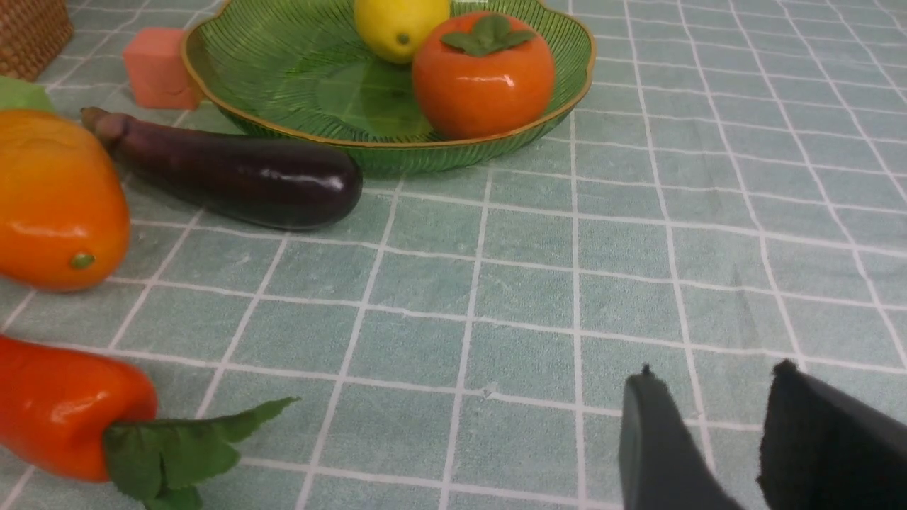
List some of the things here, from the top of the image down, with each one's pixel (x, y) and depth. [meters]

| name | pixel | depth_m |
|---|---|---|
| green glass bowl | [298, 69] | 0.443 |
| orange persimmon | [477, 74] | 0.340 |
| pink block | [159, 78] | 0.387 |
| purple eggplant | [278, 183] | 0.297 |
| orange persimmon | [65, 227] | 0.250 |
| orange persimmon | [57, 406] | 0.201 |

